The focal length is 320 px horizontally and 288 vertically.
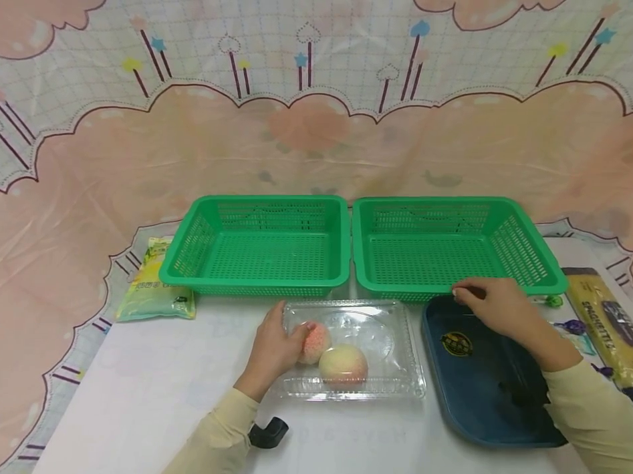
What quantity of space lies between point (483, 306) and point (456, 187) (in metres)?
0.326

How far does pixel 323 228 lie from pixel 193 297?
1.106 feet

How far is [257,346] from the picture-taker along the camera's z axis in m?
0.465

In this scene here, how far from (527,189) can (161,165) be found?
0.732m

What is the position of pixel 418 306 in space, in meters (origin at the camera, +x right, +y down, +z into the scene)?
(0.176, 0.133, 0.556)

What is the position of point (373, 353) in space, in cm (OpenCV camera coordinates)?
(9.9, 22.4, 55.6)

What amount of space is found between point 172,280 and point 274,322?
228 mm

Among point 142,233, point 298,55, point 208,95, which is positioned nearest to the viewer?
point 298,55

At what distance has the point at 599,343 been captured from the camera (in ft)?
1.782

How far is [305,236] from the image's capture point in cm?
76.5

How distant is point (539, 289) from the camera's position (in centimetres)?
55.4

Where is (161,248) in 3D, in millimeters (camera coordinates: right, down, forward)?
(-353, 29, 720)

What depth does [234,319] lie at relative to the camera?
61.7 cm

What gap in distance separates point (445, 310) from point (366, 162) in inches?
13.94

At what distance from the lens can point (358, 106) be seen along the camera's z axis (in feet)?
1.748

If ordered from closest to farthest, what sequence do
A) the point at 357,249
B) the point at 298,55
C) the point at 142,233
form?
1. the point at 298,55
2. the point at 357,249
3. the point at 142,233

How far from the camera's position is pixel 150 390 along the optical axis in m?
0.521

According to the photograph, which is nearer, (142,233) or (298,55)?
(298,55)

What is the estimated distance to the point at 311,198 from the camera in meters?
0.729

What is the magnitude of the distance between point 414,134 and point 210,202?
1.494 feet

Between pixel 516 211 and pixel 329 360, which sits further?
pixel 516 211

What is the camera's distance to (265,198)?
729 millimetres

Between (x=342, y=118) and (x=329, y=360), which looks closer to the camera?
(x=329, y=360)
